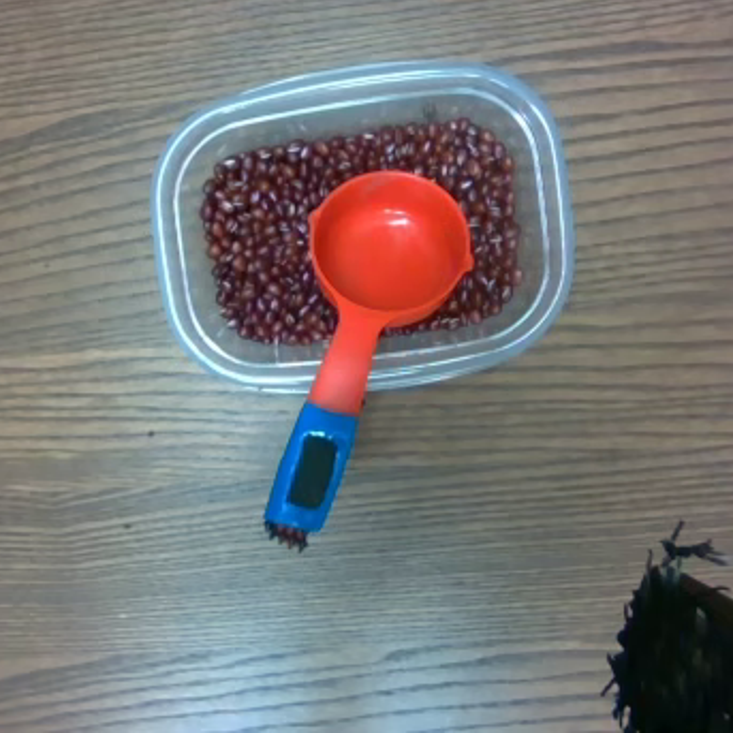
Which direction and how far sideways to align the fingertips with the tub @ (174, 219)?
50 millimeters to the left

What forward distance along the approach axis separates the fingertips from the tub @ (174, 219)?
199 millimeters

